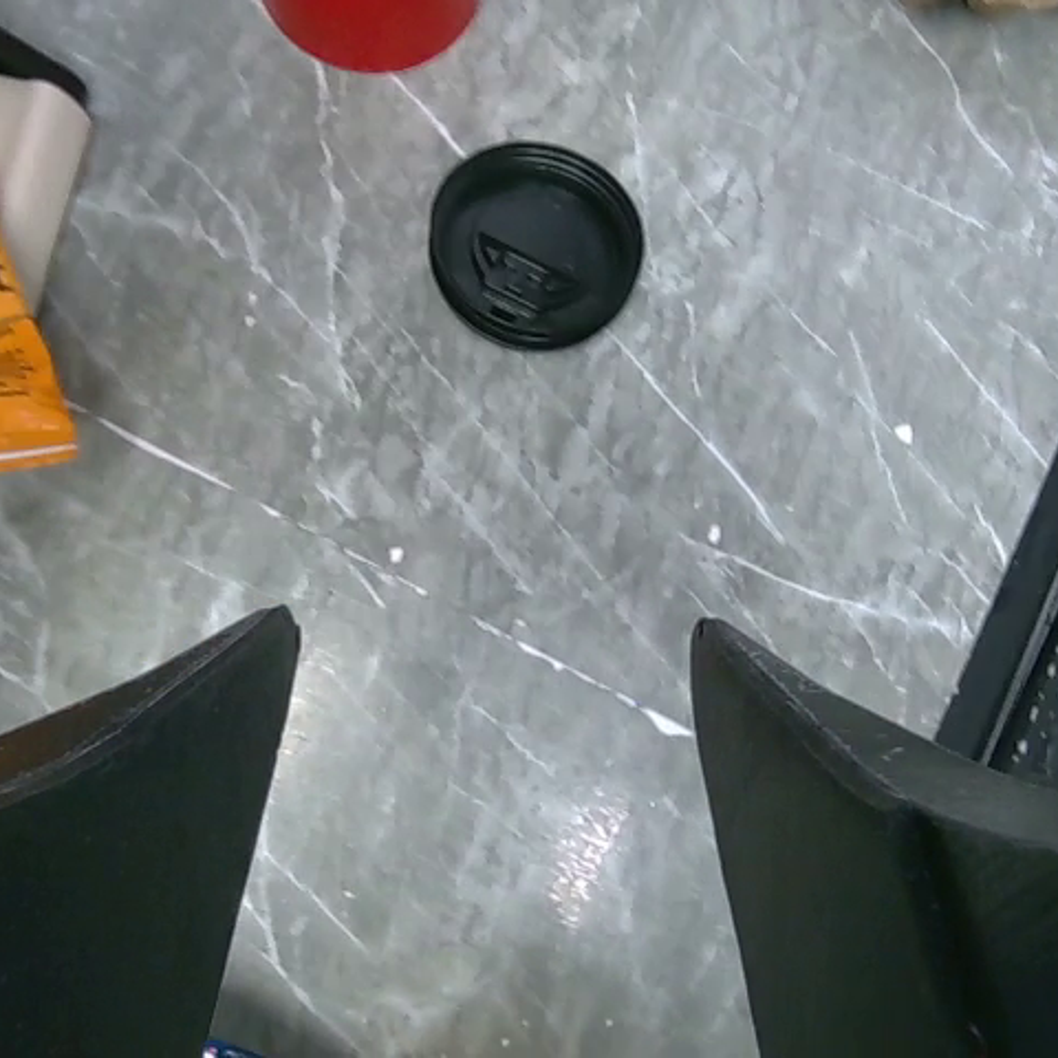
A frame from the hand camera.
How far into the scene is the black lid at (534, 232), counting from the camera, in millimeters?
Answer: 379 mm
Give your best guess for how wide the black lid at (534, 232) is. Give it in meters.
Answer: 0.092 m
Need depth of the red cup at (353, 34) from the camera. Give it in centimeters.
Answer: 37.5 cm
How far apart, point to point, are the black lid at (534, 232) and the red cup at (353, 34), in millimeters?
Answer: 118 mm
